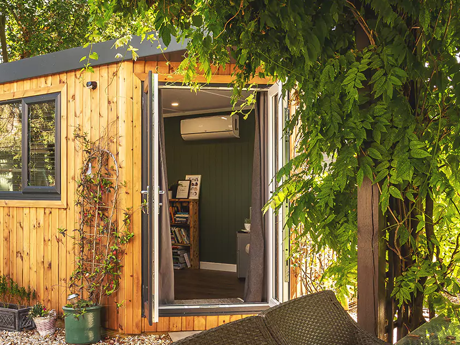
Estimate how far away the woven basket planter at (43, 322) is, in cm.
504.3
